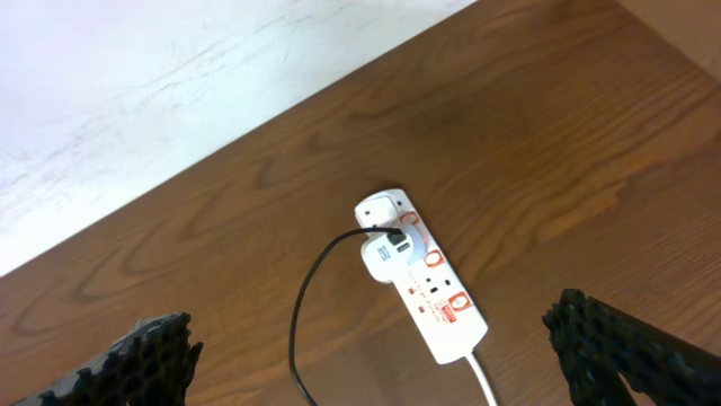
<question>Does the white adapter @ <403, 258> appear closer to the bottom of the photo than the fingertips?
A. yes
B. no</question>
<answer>B</answer>
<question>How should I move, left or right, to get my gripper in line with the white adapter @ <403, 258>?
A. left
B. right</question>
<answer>B</answer>
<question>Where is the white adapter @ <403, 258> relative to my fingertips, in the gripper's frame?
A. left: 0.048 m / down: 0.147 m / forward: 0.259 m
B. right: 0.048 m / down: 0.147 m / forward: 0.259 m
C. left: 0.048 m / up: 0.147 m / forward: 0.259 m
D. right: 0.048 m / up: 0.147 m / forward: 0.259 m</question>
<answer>B</answer>
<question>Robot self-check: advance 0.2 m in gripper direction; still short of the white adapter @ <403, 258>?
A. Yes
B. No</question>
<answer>A</answer>
